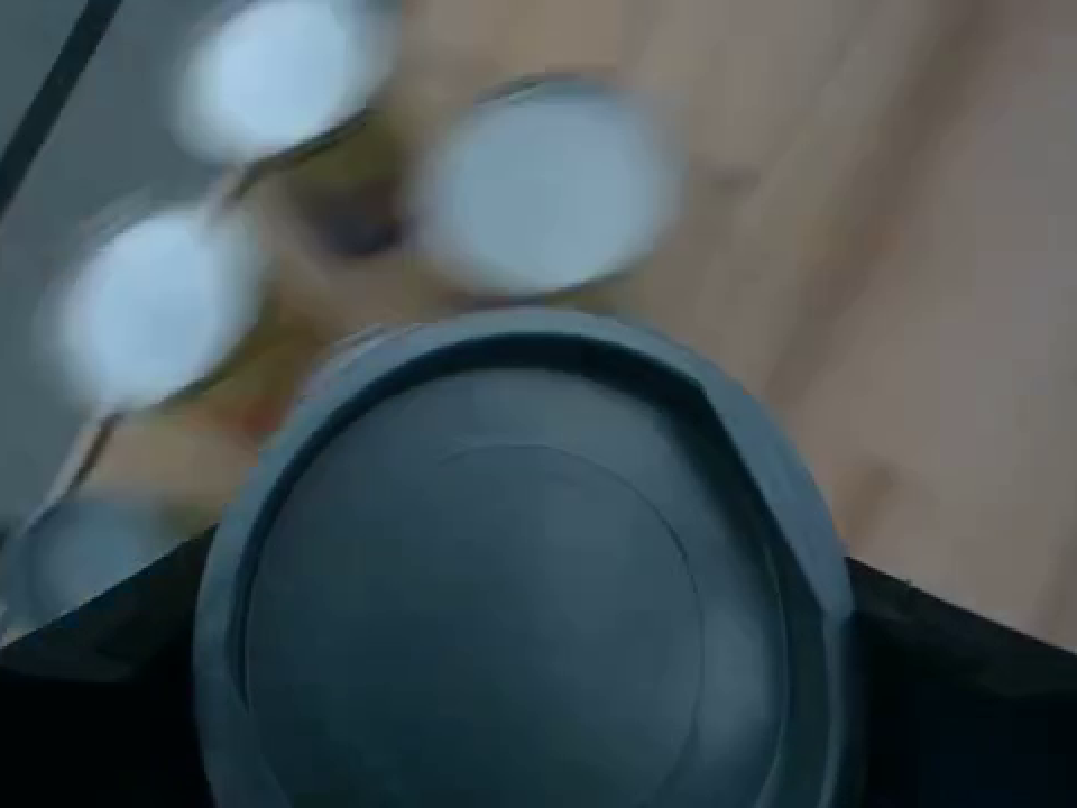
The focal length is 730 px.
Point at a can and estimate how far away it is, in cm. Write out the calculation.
Location: (550, 178)
Edges: (455, 286), (638, 104)
Size in pixels = √((638 − 455)² + (286 − 104)²) = 258 px
Physical size ≈ 7.2 cm
Distance = focal length × physical size / size in pixels = 730 × 7.2 / 258 = 20.4 cm
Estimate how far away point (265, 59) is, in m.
0.23
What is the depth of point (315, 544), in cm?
7.8
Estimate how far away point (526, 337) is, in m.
0.08
